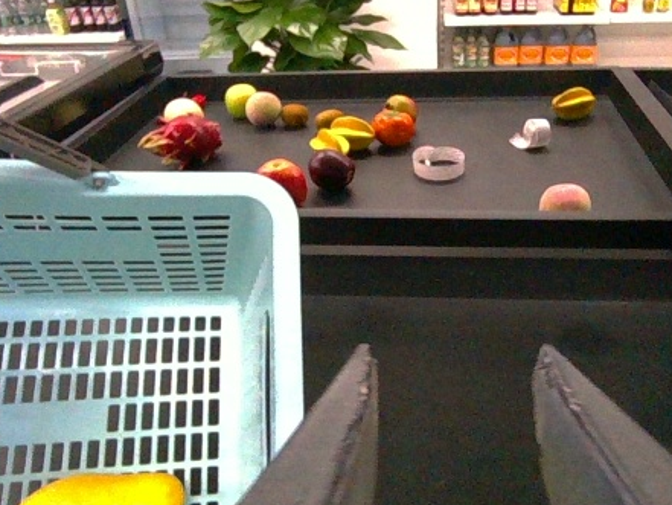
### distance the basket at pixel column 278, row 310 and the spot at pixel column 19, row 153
~0.172 m.

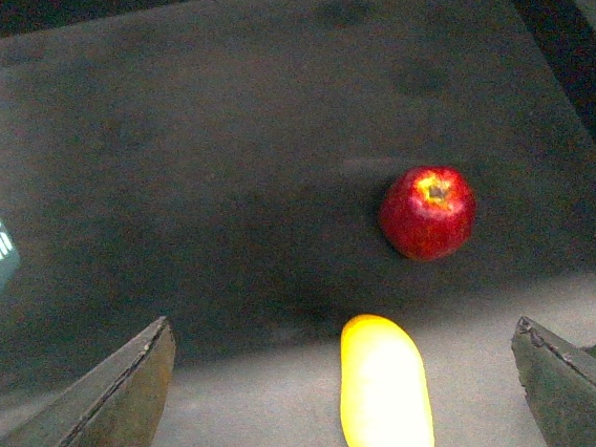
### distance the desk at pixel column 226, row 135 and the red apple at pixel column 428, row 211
~0.233 m.

